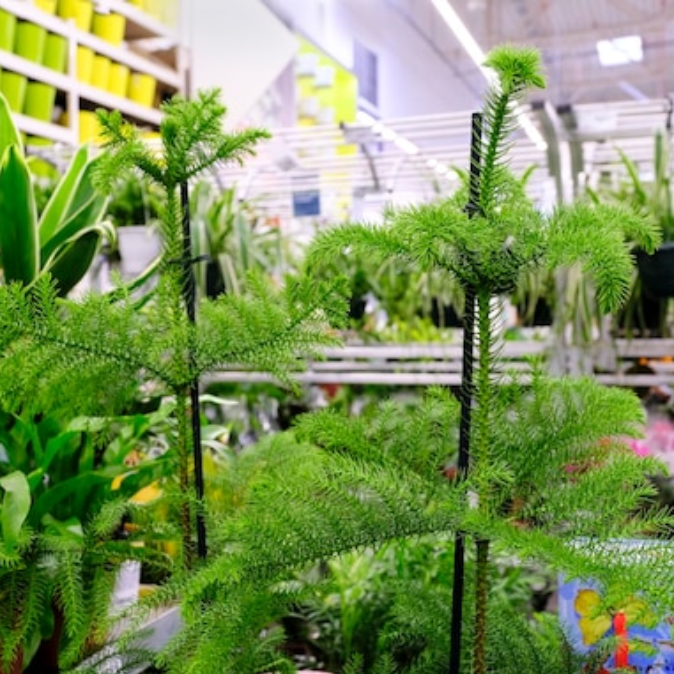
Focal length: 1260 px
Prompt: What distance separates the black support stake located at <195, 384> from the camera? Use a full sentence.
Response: The photo places the black support stake located at <195, 384> at a depth of 1.29 metres.

